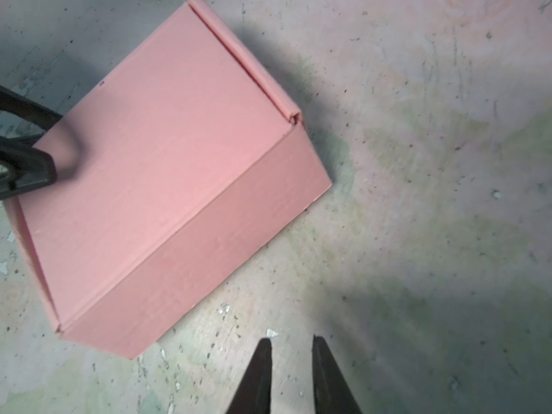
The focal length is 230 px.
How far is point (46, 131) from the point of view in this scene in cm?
15.5

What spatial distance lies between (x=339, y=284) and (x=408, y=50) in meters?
0.14

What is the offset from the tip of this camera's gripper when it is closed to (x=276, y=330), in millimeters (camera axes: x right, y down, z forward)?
(-3, 11, 37)

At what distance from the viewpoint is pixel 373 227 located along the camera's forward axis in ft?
0.41

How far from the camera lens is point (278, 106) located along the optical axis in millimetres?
108

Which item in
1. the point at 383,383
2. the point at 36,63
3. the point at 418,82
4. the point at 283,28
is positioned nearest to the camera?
the point at 383,383

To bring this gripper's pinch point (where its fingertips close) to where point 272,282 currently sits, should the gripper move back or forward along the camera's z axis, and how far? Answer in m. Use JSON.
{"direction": "forward", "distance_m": 0.043}

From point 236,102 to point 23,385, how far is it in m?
0.23

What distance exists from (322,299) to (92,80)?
0.25m

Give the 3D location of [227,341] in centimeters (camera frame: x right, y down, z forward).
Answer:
(-2.8, 7.3, 13.5)

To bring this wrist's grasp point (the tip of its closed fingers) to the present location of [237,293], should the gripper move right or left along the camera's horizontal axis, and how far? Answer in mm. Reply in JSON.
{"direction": "left", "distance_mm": 27}

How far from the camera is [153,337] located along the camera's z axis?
135 mm

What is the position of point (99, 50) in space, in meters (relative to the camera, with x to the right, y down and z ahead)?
(-0.154, -0.128, 0.219)

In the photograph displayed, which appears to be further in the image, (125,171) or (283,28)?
(283,28)

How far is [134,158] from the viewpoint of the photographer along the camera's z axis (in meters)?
0.12

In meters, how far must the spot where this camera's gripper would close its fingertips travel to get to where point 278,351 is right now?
0.04

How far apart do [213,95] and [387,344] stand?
14.5 centimetres

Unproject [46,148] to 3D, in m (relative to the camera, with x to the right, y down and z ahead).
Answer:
(-0.130, -0.031, 0.142)

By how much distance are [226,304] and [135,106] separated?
114 mm

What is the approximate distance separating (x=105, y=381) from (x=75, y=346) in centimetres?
3.4

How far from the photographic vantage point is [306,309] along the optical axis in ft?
0.42

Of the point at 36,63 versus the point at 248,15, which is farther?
the point at 36,63

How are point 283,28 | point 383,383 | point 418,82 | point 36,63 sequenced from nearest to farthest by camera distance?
point 383,383 < point 418,82 < point 283,28 < point 36,63

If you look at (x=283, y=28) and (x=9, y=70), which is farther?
(x=9, y=70)

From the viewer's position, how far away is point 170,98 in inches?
4.95

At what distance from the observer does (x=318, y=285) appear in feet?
0.42

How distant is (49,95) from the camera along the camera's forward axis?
8.86 inches
